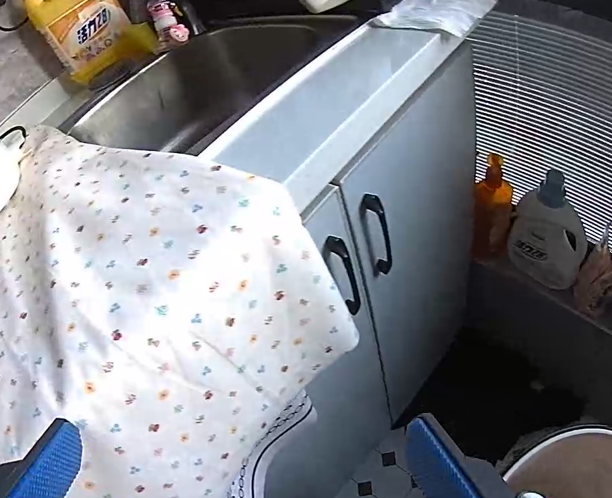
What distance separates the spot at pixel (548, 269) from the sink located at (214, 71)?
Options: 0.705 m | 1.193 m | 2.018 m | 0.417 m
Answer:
0.705 m
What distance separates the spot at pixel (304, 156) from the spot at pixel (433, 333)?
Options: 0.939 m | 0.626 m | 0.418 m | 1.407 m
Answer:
0.626 m
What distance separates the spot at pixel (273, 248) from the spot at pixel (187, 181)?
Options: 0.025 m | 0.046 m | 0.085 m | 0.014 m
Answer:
0.085 m
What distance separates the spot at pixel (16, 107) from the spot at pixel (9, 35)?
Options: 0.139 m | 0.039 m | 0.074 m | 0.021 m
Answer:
0.139 m
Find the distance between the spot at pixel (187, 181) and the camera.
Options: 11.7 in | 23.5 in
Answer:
11.7 in
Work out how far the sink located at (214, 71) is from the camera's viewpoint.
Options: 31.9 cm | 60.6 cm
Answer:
60.6 cm
